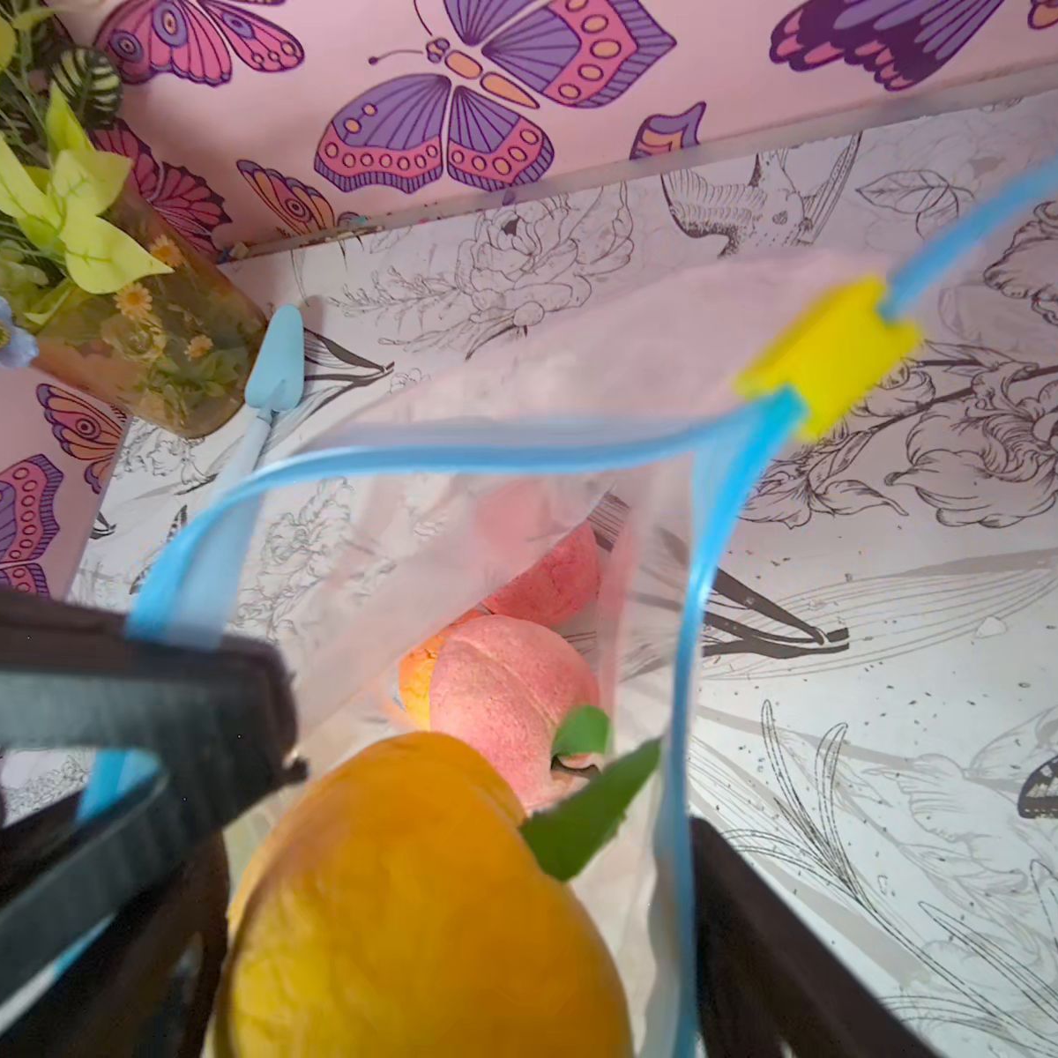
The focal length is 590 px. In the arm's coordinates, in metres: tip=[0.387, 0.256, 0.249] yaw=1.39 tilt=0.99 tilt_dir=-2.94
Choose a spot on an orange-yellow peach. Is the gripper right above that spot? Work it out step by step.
Orange-yellow peach: at (425, 908)
Spot straight below the gripper: (451, 858)
Gap right in the image ~ 0.007 m, ignoring height (the point only appears left of the landing spot because of the viewpoint)
Gap up in the image ~ -0.004 m
Image right, in the arm's axes = (cos(yaw), sin(yaw)) = (cos(1.39), sin(1.39)) = (0.180, 0.984)
Image up, in the arm's axes = (-sin(yaw), cos(yaw)) = (-0.984, 0.180)
Move = gap right * image right + gap up * image up = 0.007 * (0.180, 0.984) + (-0.004) * (-0.984, 0.180) = (0.005, 0.006) m
Target = tip + move = (0.387, 0.256) + (0.005, 0.006) = (0.392, 0.262) m
Distance to move = sqrt(0.005**2 + 0.006**2) = 0.008 m
Lined up (within 0.02 m)? 0.008 < 0.02, so yes
